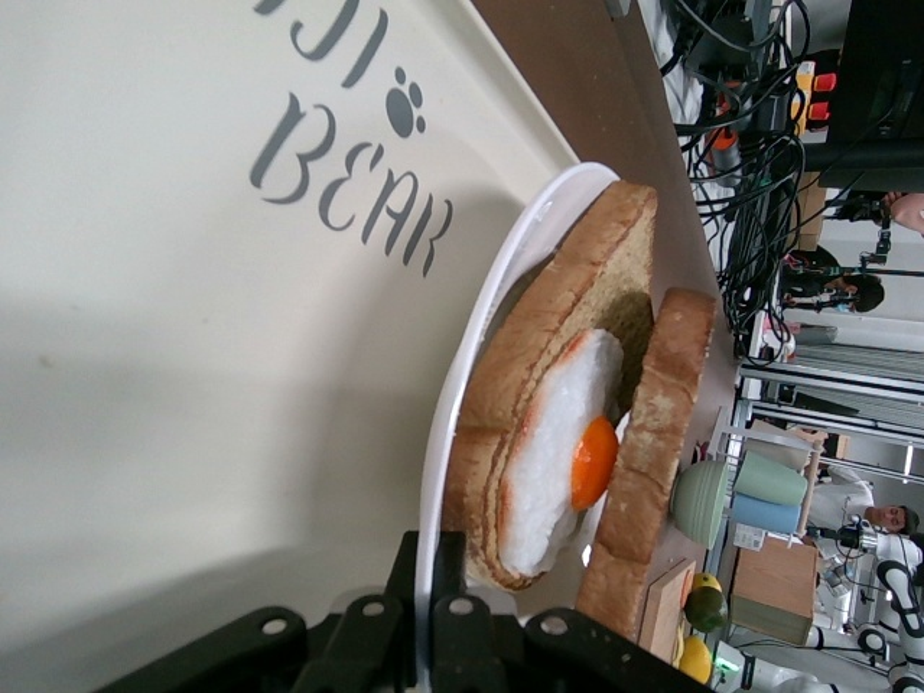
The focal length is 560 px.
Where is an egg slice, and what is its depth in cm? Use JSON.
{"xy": [559, 465], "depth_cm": 18.1}
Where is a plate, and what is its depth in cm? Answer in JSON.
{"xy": [563, 201], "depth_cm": 17.8}
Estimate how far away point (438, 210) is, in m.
0.195
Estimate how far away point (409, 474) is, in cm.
20.3
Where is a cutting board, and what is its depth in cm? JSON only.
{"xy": [661, 617], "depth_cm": 73.0}
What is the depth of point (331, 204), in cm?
15.3
